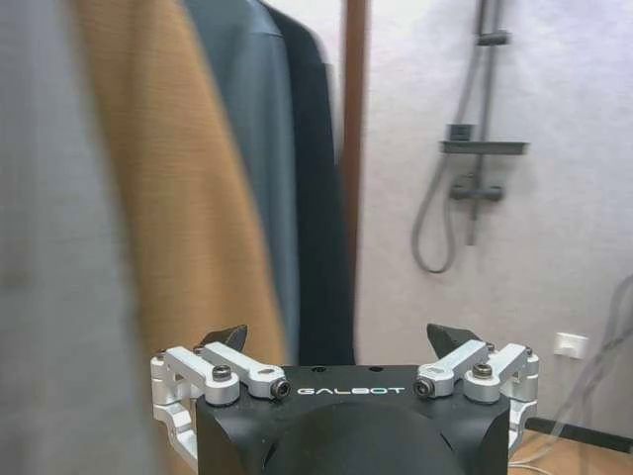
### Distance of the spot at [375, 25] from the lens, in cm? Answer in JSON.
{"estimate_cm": 150.3}

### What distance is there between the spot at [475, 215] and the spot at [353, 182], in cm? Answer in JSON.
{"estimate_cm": 81.6}

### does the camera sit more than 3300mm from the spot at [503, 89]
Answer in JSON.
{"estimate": false}

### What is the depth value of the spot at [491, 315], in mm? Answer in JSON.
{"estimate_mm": 1567}

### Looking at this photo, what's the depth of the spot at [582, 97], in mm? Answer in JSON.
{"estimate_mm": 1327}

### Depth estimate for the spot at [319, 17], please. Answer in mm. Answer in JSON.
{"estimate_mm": 1584}

